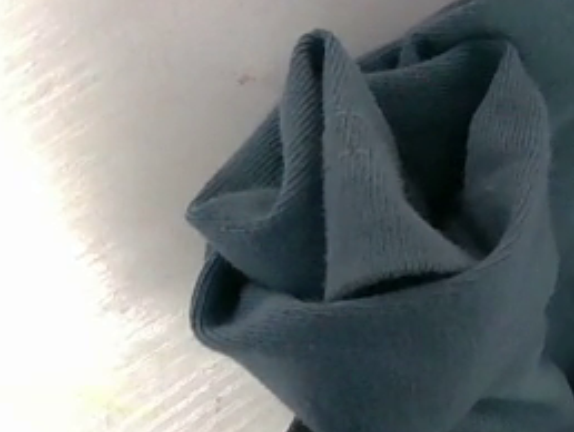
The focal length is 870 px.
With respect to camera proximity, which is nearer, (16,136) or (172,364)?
(16,136)

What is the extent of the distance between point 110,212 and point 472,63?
0.062 meters

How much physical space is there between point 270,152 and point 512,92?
38mm

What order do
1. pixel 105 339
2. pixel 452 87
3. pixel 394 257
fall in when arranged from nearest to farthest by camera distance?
pixel 394 257 < pixel 452 87 < pixel 105 339

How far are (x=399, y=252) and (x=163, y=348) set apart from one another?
6.1 cm

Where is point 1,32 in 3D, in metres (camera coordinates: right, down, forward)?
(-0.039, -0.025, 0.130)

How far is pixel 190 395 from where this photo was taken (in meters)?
0.165

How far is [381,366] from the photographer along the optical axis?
0.376 ft

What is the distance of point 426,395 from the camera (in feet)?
0.387

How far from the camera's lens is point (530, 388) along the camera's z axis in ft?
0.504

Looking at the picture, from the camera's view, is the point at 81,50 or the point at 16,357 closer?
the point at 81,50

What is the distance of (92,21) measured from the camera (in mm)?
131

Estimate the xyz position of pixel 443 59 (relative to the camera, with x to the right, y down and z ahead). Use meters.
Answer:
(0.024, -0.024, 0.134)

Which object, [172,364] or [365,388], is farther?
[172,364]

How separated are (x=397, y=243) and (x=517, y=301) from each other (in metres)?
0.024

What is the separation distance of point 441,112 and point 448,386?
1.71 inches

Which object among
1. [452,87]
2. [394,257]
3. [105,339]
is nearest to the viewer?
[394,257]

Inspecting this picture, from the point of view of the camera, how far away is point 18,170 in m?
0.140

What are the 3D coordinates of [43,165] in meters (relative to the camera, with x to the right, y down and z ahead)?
(-0.036, -0.007, 0.140)

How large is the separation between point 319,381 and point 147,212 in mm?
46

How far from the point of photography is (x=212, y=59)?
0.136m

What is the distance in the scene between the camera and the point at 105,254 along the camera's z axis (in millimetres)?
149

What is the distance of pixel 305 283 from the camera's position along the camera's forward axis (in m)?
0.122
